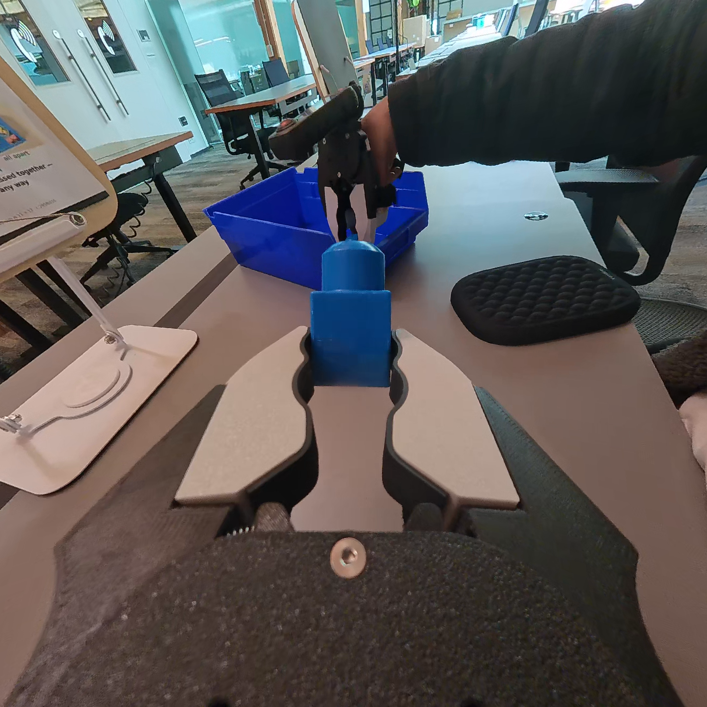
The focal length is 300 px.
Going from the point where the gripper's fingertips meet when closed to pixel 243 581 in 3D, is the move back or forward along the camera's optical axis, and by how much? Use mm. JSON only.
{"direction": "back", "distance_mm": 98}

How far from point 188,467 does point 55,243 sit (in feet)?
1.196

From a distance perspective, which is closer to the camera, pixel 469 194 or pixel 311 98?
pixel 469 194

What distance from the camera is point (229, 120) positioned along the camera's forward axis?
293.2cm

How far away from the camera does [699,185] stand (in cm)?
193.0

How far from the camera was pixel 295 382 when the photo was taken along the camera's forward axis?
94 mm

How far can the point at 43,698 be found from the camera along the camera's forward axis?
1.50 inches

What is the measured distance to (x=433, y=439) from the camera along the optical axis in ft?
0.248

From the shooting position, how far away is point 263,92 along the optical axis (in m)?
3.075

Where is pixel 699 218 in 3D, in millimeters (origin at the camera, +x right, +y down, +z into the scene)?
(1963, -763, 1682)

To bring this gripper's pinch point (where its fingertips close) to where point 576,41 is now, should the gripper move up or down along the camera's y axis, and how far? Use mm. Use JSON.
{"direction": "up", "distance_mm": 287}

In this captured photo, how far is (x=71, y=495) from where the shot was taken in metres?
0.272

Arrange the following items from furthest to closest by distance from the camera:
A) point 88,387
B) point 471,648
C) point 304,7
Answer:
point 304,7 > point 88,387 > point 471,648

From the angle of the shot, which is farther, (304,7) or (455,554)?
(304,7)

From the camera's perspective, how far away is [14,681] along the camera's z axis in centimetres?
18.7

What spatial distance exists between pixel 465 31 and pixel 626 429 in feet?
22.914

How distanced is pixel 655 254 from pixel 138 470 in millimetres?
1145

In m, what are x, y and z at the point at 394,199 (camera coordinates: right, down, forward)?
(0.055, -0.205, 0.396)

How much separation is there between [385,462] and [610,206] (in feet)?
3.082

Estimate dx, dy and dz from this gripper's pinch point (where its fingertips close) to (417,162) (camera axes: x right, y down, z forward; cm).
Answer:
(8.4, -23.8, 24.1)

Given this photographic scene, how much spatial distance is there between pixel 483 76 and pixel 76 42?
5955mm

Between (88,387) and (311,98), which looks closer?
(88,387)

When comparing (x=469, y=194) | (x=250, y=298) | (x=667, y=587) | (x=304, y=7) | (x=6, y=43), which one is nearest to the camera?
(x=667, y=587)

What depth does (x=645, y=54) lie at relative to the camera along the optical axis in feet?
0.881

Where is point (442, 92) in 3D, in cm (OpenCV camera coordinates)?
(9.8, -28.8, 32.7)

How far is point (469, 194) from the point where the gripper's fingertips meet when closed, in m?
0.614

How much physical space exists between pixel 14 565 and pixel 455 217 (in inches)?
27.39
